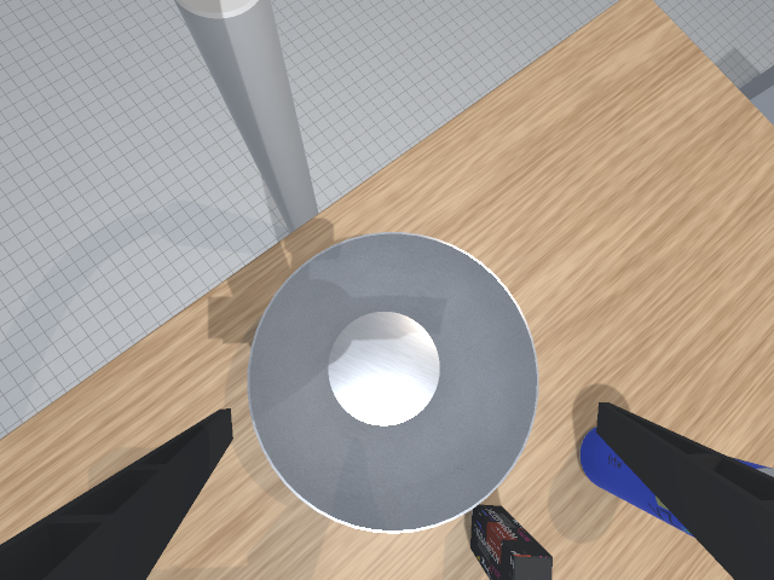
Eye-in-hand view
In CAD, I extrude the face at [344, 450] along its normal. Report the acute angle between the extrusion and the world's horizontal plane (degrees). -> 29 deg
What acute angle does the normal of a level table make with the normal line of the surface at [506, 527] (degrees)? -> 90 deg
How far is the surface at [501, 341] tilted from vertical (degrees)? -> 20 deg
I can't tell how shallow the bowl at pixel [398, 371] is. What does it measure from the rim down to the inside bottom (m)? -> 0.091m
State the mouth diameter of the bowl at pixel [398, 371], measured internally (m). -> 0.175m
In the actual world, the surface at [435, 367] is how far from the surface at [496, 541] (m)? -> 0.128m
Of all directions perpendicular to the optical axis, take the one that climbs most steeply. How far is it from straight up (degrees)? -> 78 deg
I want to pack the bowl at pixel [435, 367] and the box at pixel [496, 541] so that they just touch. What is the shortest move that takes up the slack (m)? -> 0.046m
